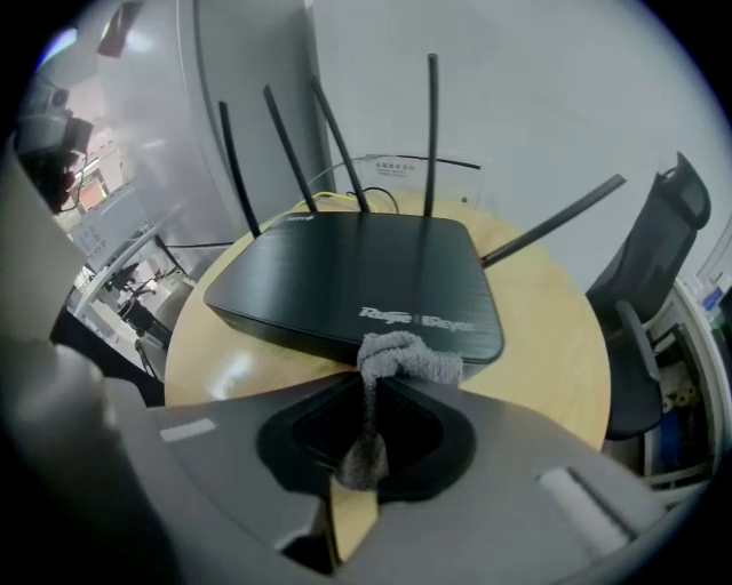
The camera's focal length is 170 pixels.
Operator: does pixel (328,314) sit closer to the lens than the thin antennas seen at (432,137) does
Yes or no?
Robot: Yes
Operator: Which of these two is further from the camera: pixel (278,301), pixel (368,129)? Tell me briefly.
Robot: Pixel (368,129), I'd say.
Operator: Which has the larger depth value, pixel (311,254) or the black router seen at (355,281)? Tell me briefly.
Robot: Pixel (311,254), by depth.
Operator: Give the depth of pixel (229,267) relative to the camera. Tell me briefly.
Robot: Roughly 6.0 in from the viewpoint.
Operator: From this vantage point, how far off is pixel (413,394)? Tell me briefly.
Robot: Close to 3.0 in.
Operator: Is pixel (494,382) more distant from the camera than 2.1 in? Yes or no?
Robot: Yes
